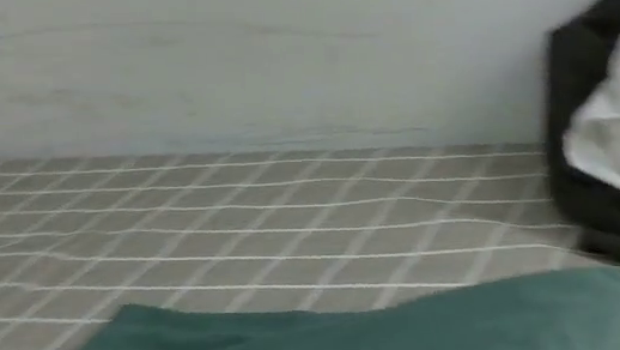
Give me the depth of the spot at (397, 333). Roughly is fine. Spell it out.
fifty-three centimetres

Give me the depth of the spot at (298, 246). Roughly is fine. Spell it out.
seventy-six centimetres

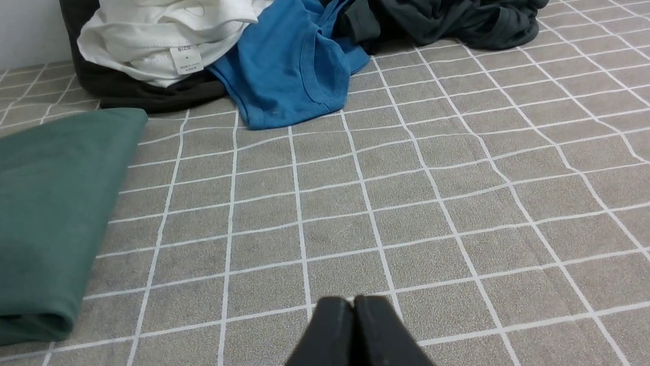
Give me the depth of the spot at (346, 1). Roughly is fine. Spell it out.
sixty-one centimetres

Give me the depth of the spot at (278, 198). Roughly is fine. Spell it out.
forty-four centimetres

